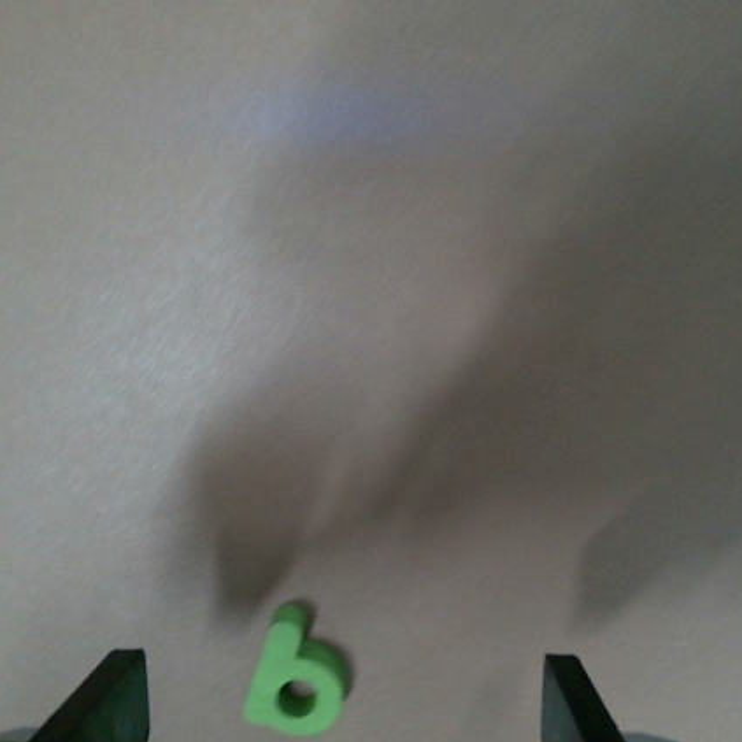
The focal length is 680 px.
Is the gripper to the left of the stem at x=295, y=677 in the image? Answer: No.
